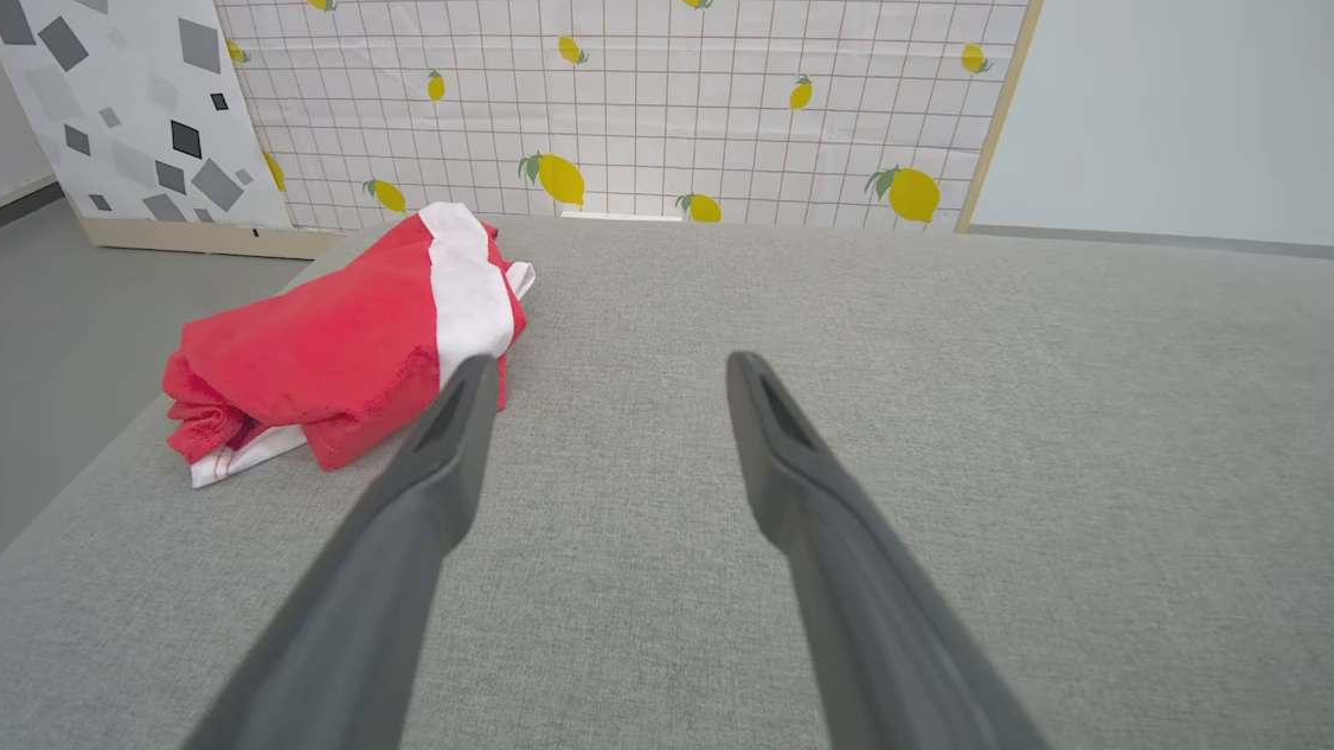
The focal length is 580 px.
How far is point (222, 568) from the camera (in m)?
0.25
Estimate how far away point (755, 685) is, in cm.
20.4
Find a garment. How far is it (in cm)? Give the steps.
Location: (314, 367)
Opposite edges: (175, 448), (532, 272)
Size in pixels = √((532 - 175)² + (448 - 272)²) = 398 px
True size ≈ 20.6 cm
Depth = focal length × true size / size in pixels = 580 × 20.6 / 398 = 30.0 cm
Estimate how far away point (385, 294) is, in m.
0.30
